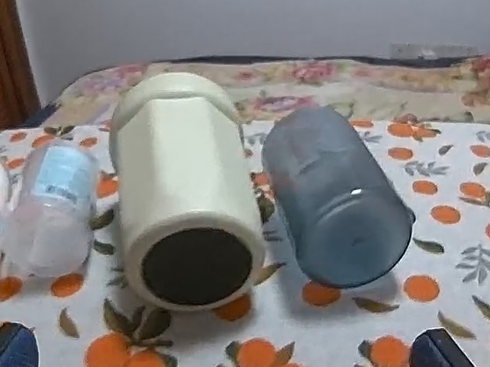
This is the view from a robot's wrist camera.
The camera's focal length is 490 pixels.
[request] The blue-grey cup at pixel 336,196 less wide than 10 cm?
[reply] yes
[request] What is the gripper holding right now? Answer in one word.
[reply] Nothing
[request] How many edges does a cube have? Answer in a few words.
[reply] Twelve edges
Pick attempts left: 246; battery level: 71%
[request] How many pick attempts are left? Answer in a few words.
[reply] 246 pick attempts
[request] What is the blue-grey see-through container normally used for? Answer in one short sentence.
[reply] It looks like a bottle or cup, normally used for holding drinks.
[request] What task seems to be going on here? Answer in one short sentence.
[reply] The gripper seems to be approaching some containers lying on a patterned cloth, perhaps to pick one up.
